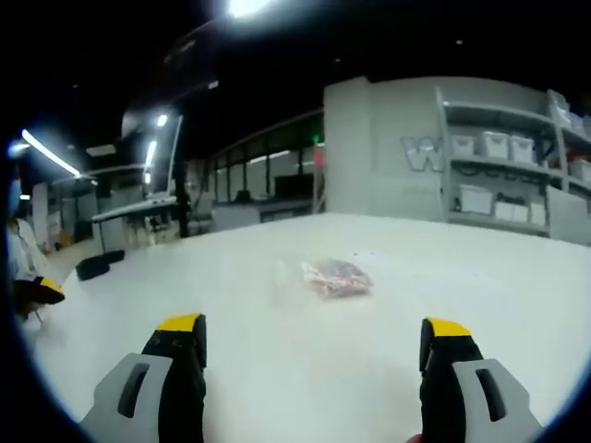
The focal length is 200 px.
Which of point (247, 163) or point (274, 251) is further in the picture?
point (247, 163)

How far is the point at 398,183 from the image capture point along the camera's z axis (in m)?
2.327

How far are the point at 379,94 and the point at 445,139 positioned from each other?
54.94 inches

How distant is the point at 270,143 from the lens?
3990mm

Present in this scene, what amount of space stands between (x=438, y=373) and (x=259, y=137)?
4783 millimetres

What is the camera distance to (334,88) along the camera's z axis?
2.347m

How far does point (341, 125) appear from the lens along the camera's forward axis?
242.2cm

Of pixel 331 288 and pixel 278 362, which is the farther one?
pixel 331 288

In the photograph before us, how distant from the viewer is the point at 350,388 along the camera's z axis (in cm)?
10.1

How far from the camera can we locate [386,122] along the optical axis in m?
2.248

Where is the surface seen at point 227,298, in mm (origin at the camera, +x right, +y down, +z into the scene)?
(-104, 89, 223)

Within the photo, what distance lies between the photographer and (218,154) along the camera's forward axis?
468.2cm

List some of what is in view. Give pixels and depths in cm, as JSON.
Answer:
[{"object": "resealable bag", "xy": [331, 277], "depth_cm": 23.3}, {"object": "white table", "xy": [277, 359], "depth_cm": 13.2}]

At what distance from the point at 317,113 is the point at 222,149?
290.3cm

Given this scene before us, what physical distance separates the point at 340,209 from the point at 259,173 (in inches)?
98.73

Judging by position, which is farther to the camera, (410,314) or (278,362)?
(410,314)

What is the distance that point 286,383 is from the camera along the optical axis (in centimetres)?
10.7

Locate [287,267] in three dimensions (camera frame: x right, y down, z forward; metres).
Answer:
(-0.037, 0.066, 0.332)
